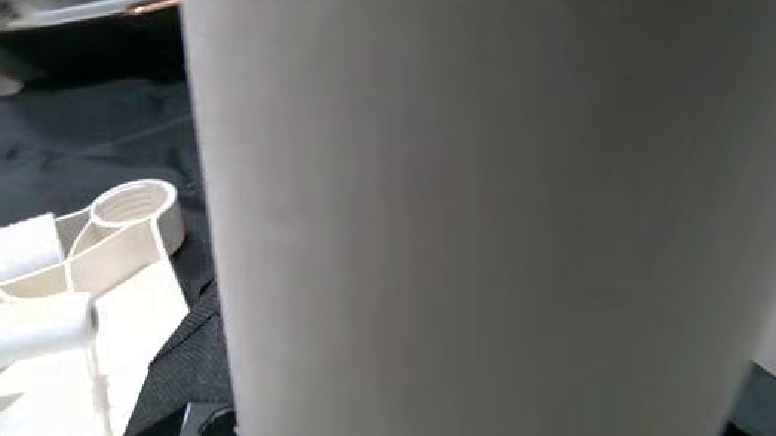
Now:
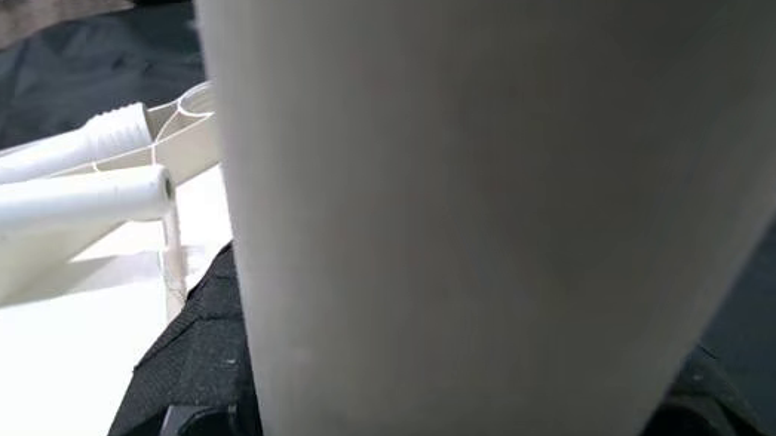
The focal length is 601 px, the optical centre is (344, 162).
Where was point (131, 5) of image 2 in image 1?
[19, 87]
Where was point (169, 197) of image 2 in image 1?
[95, 328]
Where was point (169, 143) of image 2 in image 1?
[85, 258]
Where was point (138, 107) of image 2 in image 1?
[49, 218]
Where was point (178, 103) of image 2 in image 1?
[91, 210]
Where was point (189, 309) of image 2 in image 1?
on the gripper
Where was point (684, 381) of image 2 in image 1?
on the gripper
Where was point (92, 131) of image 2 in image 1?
out of view
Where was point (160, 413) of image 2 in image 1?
on the gripper
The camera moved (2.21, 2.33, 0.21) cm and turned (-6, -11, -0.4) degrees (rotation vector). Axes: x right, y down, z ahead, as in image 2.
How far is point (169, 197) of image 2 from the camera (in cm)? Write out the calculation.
In image 1: (95, 328)
Lens distortion: small
With the camera's turn undone = (95, 328) rotated by (6, 11, 0.4) degrees = (225, 253)
Parallax in x = 225 - 169 = 56 px
Pixels from centre = 225 - 344 = -119 px
Depth = (focal length × move right - pixels from centre × move ahead) / parallax = (601 × 2.21 - (-119) × 0.21) / 56 = (1328.21 - (-24.99)) / 56 = 1353.2 / 56 = 24.2 cm
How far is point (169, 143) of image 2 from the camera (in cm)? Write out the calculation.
In image 1: (85, 258)
Lens distortion: small
With the camera's turn undone = (85, 258) rotated by (6, 11, 0.4) degrees = (214, 189)
Parallax in y = 189 - 143 = 46 px
Pixels from centre = 189 - 162 = 27 px
Depth = (focal length × move down - pixels from centre × move ahead) / parallax = (601 × 2.33 - 27 × 0.21) / 46 = (1400.33 - 5.67) / 46 = 1394.66 / 46 = 30.3 cm
